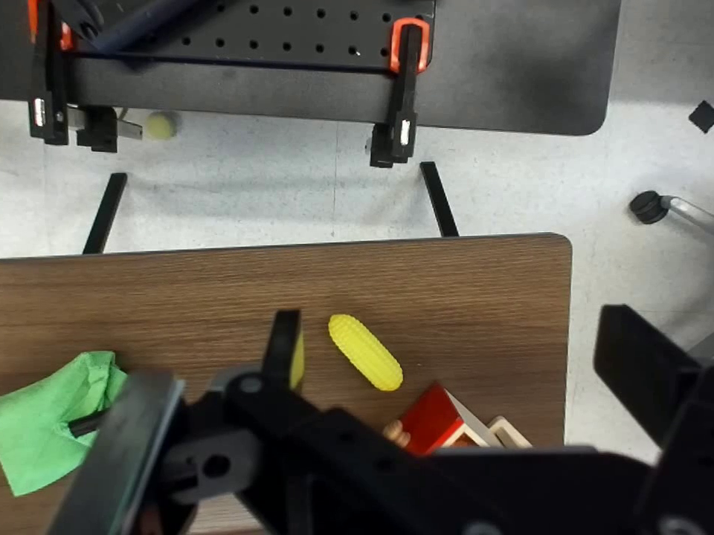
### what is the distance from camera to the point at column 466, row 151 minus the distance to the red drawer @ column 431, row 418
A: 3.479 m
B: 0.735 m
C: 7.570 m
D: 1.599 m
B: 0.735 m

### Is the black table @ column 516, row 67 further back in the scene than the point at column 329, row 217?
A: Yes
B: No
B: No

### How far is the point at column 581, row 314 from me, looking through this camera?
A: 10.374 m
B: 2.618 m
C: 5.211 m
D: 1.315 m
D: 1.315 m

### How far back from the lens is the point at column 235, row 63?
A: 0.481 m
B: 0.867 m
A: 0.481 m

